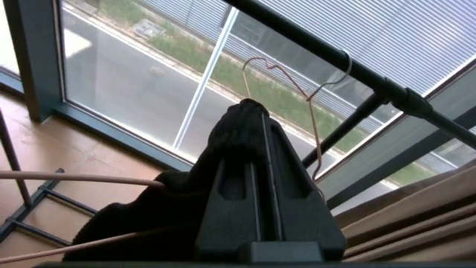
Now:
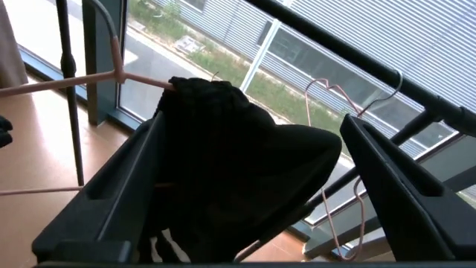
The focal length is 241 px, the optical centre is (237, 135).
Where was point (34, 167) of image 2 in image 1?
out of view
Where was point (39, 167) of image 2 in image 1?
out of view
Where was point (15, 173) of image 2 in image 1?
out of view
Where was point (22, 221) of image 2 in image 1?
out of view
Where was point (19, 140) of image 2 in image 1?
out of view
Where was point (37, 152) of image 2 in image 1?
out of view
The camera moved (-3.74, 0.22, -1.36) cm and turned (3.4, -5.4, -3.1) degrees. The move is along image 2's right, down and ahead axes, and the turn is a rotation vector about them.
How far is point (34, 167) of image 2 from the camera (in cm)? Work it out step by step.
Same point in image 1: out of view, so can't triangulate
Depth by eye ≈ 83.4 cm
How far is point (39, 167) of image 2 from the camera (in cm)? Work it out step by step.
Same point in image 1: out of view, so can't triangulate
Depth by eye ≈ 83.9 cm
